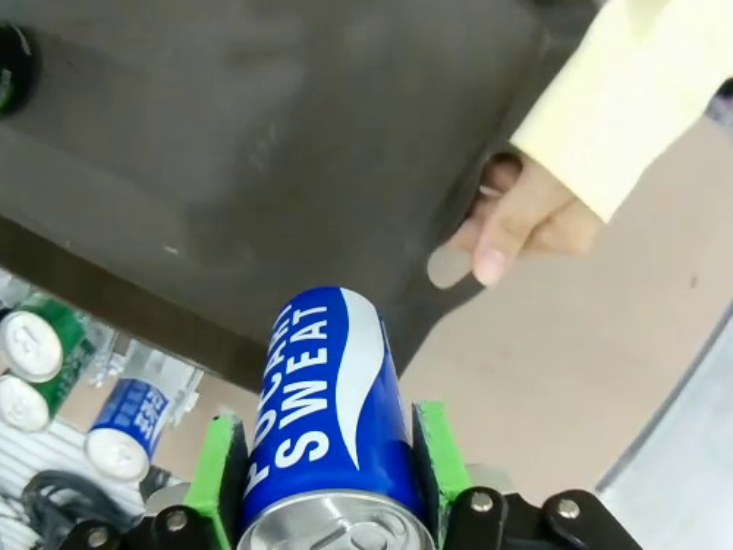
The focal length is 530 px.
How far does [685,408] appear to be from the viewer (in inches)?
61.67

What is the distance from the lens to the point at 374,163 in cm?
29.4

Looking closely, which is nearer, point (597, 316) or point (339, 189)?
point (339, 189)

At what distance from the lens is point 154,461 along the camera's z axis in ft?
1.673

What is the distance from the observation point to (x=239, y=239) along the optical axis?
29.9cm

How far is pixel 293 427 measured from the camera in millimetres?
136

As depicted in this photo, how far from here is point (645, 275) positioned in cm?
49.7

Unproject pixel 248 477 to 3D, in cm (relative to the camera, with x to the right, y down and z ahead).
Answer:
(-3.1, 5.3, 13.2)

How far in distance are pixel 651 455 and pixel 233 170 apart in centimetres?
180.0

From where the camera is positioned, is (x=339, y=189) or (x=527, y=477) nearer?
(x=339, y=189)

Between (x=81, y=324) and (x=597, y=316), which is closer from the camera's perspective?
(x=81, y=324)

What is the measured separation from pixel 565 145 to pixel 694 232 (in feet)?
1.126

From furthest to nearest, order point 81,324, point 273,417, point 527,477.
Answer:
point 527,477, point 81,324, point 273,417

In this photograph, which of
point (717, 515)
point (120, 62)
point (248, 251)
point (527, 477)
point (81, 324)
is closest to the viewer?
point (120, 62)

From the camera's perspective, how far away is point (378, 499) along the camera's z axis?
11.3 cm

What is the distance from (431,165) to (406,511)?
0.219m

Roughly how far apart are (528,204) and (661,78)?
0.098m

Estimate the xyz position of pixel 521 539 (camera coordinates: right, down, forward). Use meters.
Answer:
(0.031, 0.053, 0.096)

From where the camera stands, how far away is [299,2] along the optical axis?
0.258 meters

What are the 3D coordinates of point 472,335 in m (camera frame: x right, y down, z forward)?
(0.100, 0.056, 0.496)

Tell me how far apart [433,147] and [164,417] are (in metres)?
0.288

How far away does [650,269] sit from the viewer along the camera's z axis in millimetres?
495

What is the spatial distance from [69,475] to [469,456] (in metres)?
0.575
